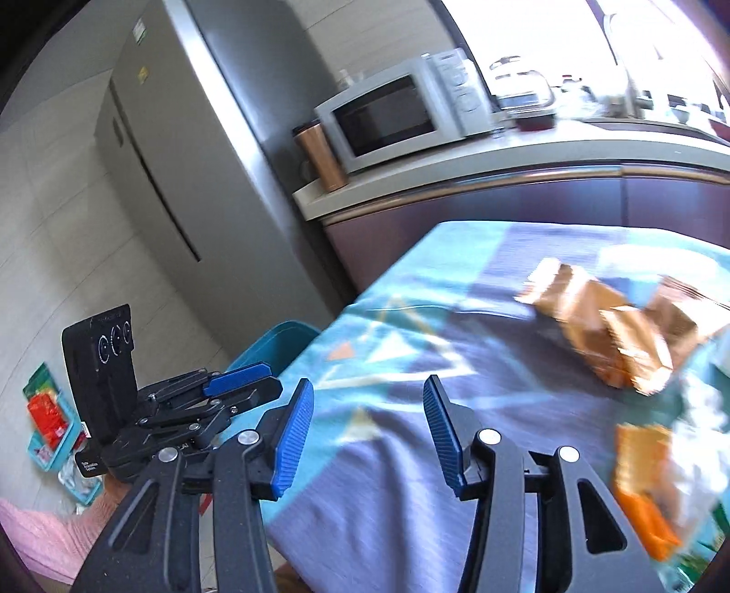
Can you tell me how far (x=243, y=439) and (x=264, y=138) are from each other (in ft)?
2.445

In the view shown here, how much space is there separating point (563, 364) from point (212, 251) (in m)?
0.968

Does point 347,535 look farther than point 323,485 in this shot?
No

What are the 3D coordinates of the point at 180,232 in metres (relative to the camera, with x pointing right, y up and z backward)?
(-0.687, 0.309, -0.836)

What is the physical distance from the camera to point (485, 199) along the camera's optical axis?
486mm

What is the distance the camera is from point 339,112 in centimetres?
63.9

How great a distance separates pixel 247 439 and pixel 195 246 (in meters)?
1.010

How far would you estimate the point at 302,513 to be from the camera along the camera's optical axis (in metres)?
0.165

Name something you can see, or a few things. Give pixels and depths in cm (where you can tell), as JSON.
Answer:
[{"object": "grey fridge", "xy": [182, 159], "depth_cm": 58.5}, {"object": "teal tray", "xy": [67, 443]}, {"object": "teal bin", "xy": [273, 340], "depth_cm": 51.7}]

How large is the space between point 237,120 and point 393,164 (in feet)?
1.370

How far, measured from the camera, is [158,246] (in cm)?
98.2

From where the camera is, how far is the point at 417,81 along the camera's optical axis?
47.9 centimetres

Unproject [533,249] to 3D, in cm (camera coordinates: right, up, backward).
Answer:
(19.6, 7.8, -28.2)

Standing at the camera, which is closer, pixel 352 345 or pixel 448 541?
pixel 448 541

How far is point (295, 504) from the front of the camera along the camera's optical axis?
17.4cm

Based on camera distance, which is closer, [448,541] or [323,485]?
[448,541]

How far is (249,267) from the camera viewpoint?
0.795 m

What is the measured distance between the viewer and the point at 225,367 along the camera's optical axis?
142.9cm
